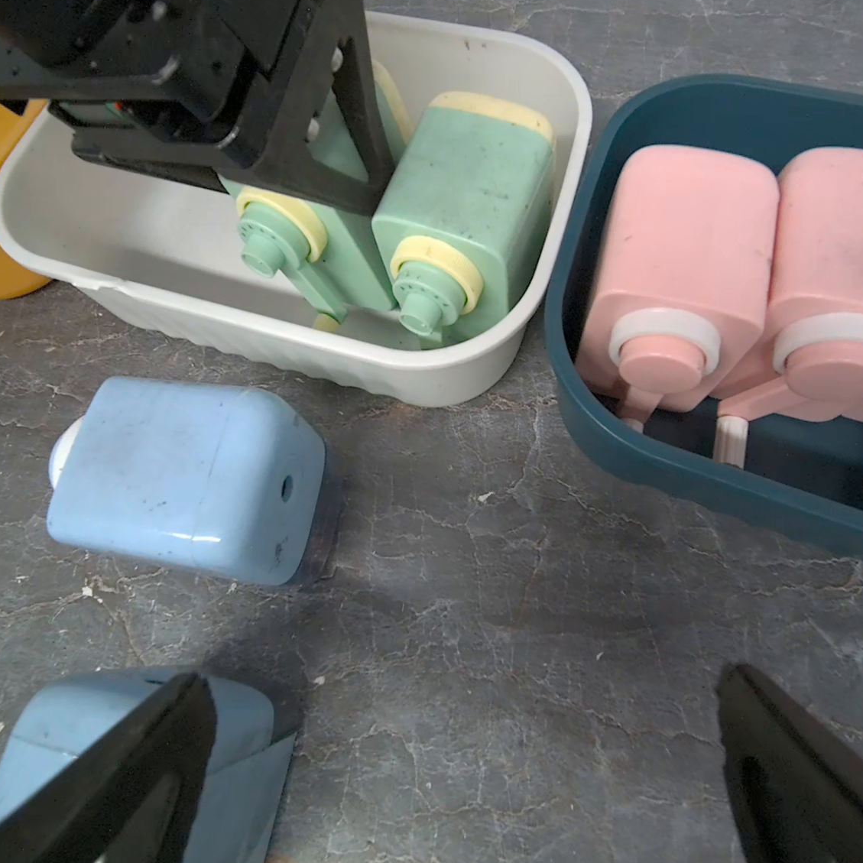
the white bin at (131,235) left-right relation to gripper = left
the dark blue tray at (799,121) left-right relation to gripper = right
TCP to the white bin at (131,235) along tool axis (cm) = 24
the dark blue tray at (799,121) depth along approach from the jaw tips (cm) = 19
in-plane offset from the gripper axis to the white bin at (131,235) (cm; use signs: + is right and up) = -19, 5
